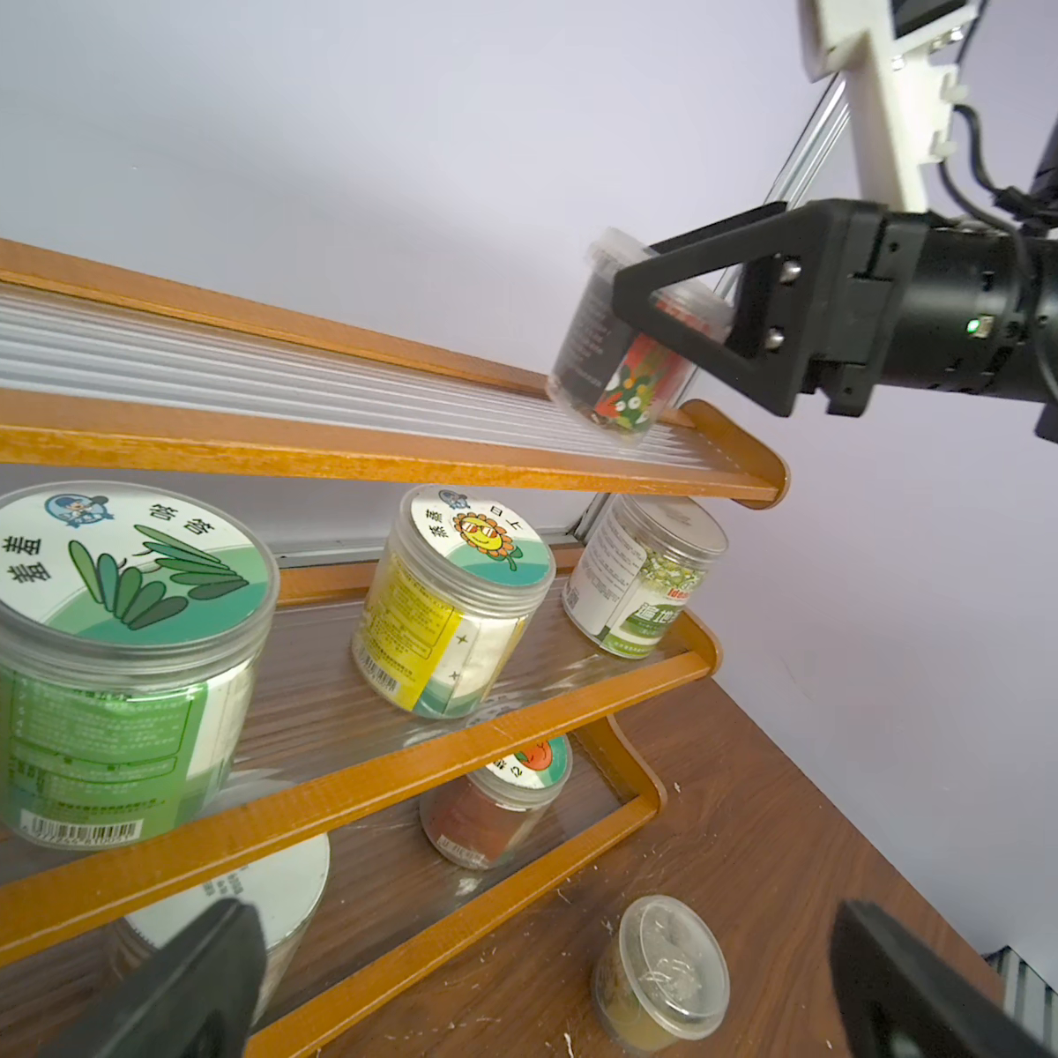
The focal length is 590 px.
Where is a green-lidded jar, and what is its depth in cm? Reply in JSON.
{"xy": [116, 585], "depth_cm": 17.7}
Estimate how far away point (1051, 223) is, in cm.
21.9
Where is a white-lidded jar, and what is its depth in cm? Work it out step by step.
Pixel: (463, 578)
Opposite edges: (374, 578), (523, 631)
Span in pixels = sqrt((523 - 374)^2 + (631 - 578)^2) = 158 px
Physical span ≈ 7.7 cm
Distance from the camera = focal length * physical span / span in pixels = 590 * 7.7 / 158 = 28.8 cm
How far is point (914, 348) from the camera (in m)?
0.22
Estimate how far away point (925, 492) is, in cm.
66.4
